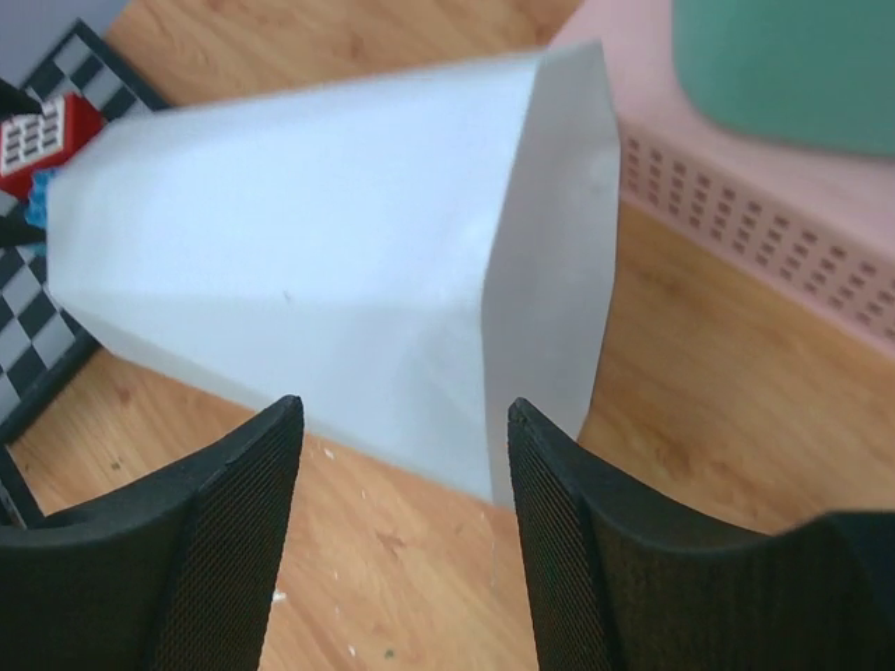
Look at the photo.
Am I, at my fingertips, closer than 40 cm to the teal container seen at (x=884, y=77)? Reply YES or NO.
YES
